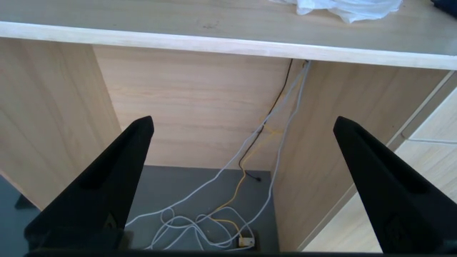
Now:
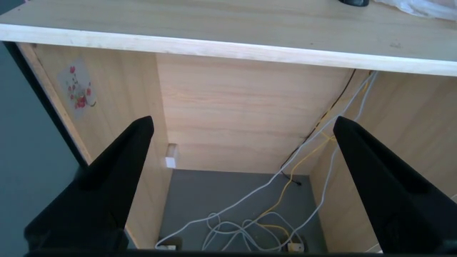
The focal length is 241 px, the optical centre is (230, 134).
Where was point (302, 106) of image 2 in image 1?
[247, 100]
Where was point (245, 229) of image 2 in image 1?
[198, 223]
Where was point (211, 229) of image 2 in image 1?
[163, 223]
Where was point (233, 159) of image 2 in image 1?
[192, 154]
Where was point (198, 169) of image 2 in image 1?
[159, 164]
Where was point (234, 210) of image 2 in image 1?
[190, 204]
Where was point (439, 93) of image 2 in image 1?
[347, 83]
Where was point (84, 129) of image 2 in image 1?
out of view
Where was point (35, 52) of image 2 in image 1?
out of view
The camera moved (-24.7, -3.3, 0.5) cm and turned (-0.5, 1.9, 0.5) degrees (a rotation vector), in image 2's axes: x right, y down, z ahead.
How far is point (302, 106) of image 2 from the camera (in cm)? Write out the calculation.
Same point in image 1: (247, 100)
Lens distortion: small
With the camera's turn undone = (247, 100) rotated by (0.5, -1.9, -0.5) degrees = (239, 98)
Shift in x = 239 − 302 = -63 px
Pixels from centre = 239 − 230 = 9 px
Depth = (focal length × move right − pixels from centre × move ahead) ÷ shift = (241 × (-24.7) − 9 × 0.5) ÷ (-63) = (-5952.7 − 4.5) ÷ (-63) = -5957.2 ÷ (-63) = 94.6 cm
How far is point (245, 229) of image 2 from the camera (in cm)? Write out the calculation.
Same point in image 1: (198, 223)
Lens distortion: small
With the camera's turn undone = (198, 223) rotated by (0.5, -1.9, -0.5) degrees = (191, 221)
Shift in x = 191 − 245 = -54 px
Pixels from centre = 191 − 230 = -39 px
Depth = (focal length × move right − pixels from centre × move ahead) ÷ shift = (241 × (-24.7) − (-39) × 0.5) ÷ (-54) = (-5952.7 − (-19.5)) ÷ (-54) = -5933.2 ÷ (-54) = 109.9 cm
